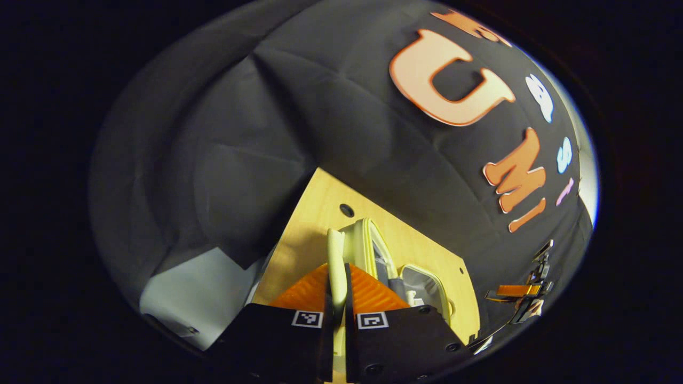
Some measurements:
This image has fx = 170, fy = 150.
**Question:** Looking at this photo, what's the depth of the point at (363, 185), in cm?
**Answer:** Maybe 63.4 centimetres.

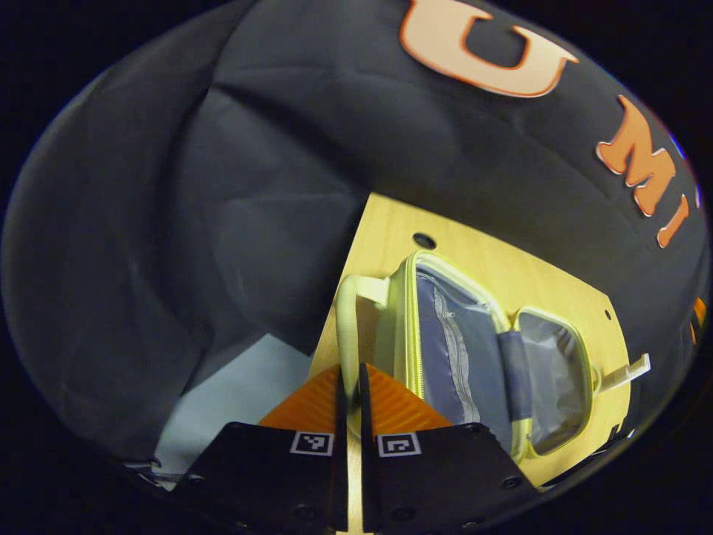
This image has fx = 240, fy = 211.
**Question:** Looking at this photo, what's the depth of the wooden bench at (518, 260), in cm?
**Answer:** Maybe 52.8 centimetres.

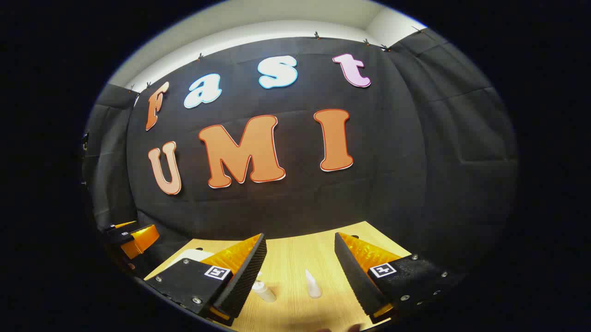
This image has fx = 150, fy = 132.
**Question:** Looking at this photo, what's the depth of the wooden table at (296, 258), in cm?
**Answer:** Maybe 51.1 centimetres.

